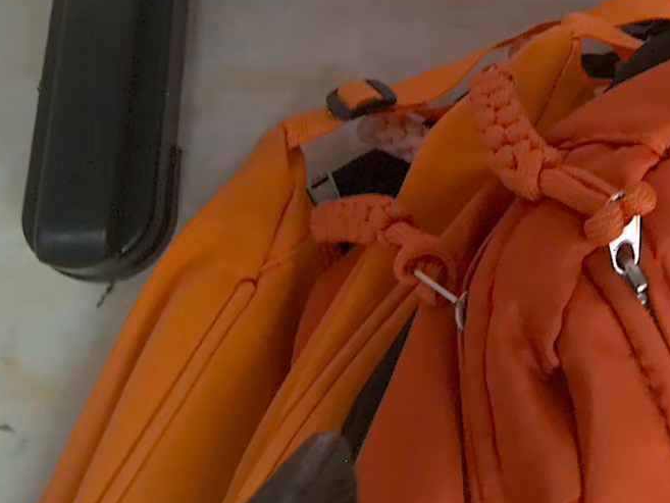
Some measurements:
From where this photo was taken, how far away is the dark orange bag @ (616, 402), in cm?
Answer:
Depth: 14.2 cm.
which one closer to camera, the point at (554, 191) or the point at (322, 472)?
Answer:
The closer one is the point at (322, 472).
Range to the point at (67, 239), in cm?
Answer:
The point at (67, 239) sits about 25.6 cm away.
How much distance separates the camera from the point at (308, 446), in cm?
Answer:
It's roughly 10.0 cm from the lens.
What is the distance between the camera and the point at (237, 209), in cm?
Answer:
It's about 24.9 cm away.
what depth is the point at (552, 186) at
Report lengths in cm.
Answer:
Around 15.6 cm.
